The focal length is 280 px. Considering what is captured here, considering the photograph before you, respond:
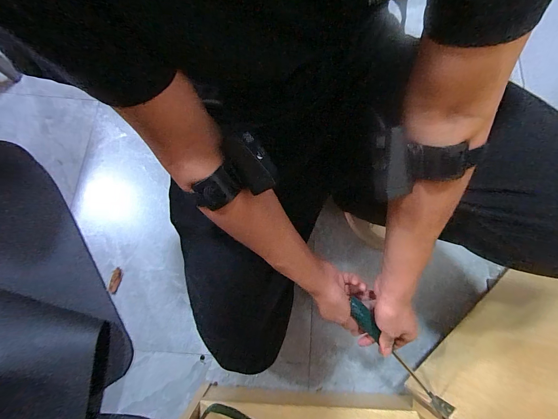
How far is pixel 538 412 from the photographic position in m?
0.317

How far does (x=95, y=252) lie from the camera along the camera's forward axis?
653 mm

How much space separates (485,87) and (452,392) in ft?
1.424

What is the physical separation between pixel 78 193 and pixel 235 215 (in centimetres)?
56.6

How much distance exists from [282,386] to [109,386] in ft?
1.179

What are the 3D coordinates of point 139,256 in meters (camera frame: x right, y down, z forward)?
(-0.326, 0.110, 0.657)

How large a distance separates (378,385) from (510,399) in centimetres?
29.7

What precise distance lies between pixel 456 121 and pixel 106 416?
77.4 centimetres

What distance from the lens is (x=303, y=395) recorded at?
0.591 meters

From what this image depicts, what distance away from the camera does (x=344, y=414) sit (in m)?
0.505

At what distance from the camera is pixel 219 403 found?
19.94 inches

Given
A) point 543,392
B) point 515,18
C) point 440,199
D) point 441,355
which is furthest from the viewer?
point 441,355

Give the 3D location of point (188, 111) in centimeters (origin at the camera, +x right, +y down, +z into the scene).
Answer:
(-8.6, -9.3, 26.9)

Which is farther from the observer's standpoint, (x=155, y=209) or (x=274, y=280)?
(x=155, y=209)

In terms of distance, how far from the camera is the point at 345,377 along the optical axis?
0.606 m

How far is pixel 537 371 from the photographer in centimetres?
36.3

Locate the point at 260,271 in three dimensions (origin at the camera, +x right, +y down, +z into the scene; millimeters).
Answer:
(-28, 92, 417)

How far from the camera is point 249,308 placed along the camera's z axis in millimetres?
423

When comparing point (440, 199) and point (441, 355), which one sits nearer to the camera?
point (440, 199)

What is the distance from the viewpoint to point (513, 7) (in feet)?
0.628

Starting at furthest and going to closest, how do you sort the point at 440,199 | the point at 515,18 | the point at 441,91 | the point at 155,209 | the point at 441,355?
the point at 155,209
the point at 441,355
the point at 440,199
the point at 441,91
the point at 515,18

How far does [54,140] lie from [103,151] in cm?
13.0
